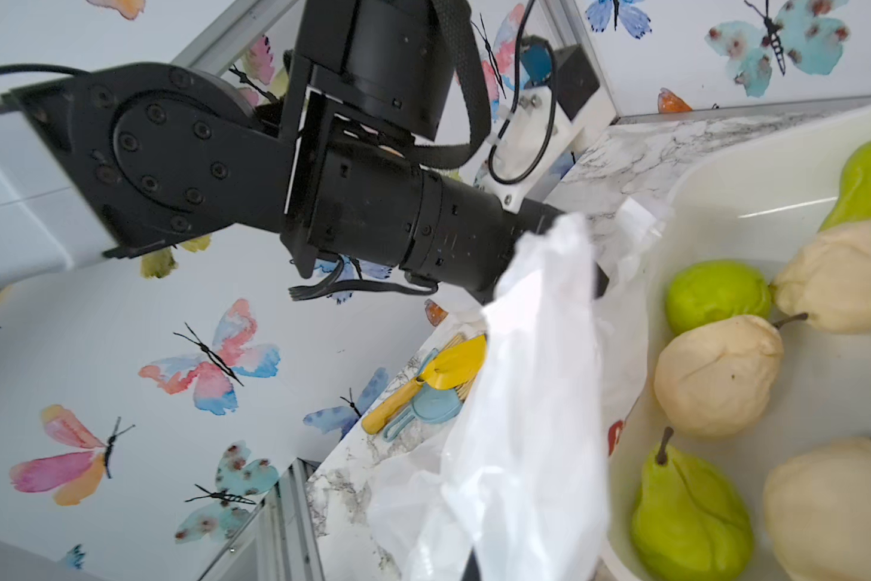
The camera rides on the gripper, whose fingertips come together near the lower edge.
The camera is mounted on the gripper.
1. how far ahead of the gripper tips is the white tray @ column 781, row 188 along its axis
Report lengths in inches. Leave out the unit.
12.4
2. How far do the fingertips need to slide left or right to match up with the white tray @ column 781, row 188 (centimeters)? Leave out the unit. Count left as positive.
-25.8
